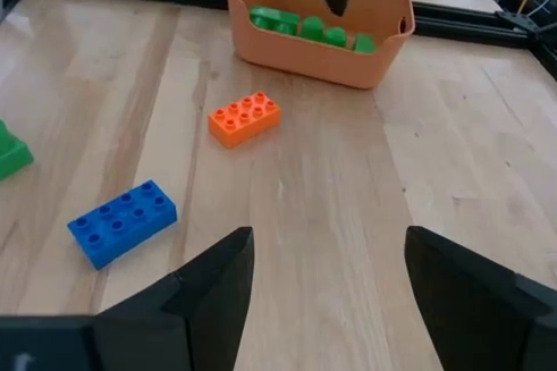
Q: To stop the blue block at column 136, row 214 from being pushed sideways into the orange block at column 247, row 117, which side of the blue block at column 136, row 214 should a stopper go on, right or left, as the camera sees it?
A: Right
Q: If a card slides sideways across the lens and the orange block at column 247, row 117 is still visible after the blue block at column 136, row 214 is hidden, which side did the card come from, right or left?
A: Left
